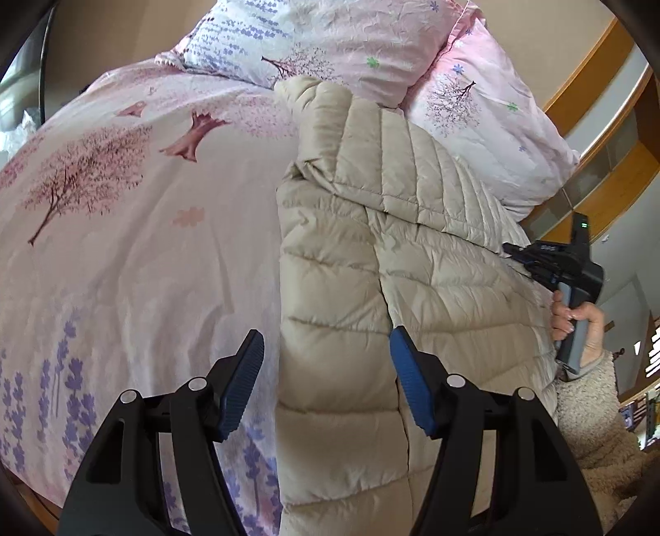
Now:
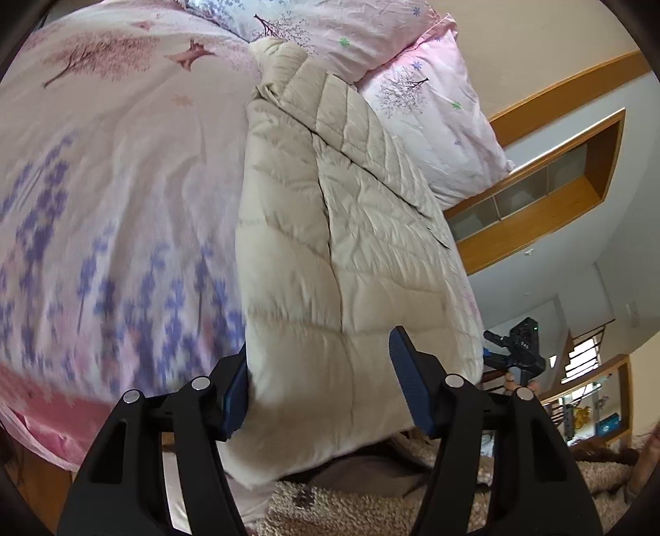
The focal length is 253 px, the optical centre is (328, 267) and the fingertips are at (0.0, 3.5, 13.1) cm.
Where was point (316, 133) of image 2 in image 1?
[382, 211]
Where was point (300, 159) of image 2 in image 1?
[356, 267]
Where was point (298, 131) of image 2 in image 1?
[352, 220]
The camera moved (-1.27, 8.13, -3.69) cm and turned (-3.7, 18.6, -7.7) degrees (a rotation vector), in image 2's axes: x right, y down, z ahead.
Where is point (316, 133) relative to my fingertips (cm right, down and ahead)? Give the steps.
In image 1: (382, 211)
Lens distortion: too large to triangulate
Depth ≈ 24.9 cm
Right of the camera ≈ -1.3 cm
Down from the camera ≈ -14.7 cm
From the fingertips = (right, down, depth) - fingertips = (-1.3, -14.7, 24.9) - (0.0, 3.5, 13.1) = (-1.3, -18.2, 11.8) cm
Between the fingers? no
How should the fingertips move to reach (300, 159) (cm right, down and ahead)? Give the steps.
In image 1: (356, 267)
Lens distortion: too large to triangulate
Depth ≈ 19.9 cm
Right of the camera ≈ -2.3 cm
Down from the camera ≈ -9.1 cm
From the fingertips = (right, down, depth) - fingertips = (-2.3, -9.1, 19.9) - (0.0, 3.5, 13.1) = (-2.3, -12.6, 6.8) cm
Between the fingers? no
